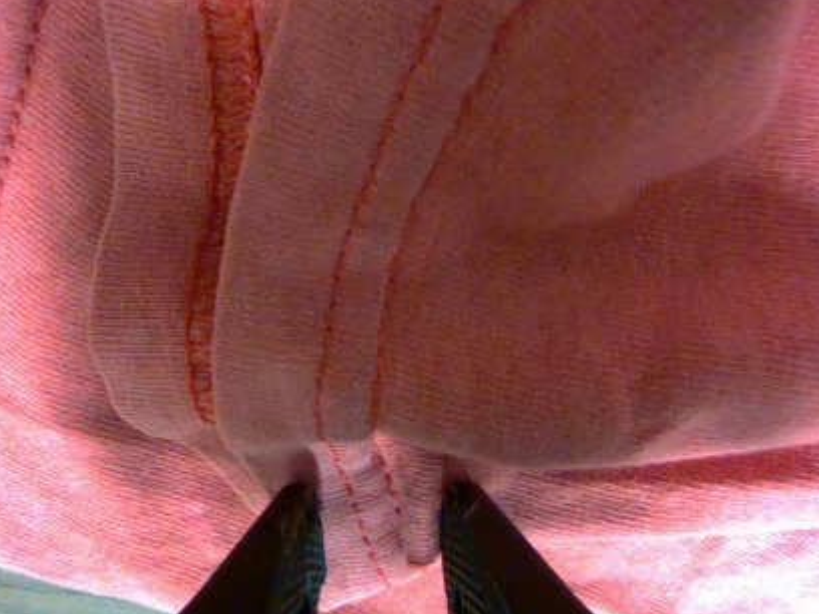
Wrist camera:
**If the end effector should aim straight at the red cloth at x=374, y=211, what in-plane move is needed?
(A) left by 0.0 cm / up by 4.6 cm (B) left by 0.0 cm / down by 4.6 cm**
A

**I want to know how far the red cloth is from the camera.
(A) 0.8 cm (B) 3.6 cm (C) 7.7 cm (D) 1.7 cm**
C

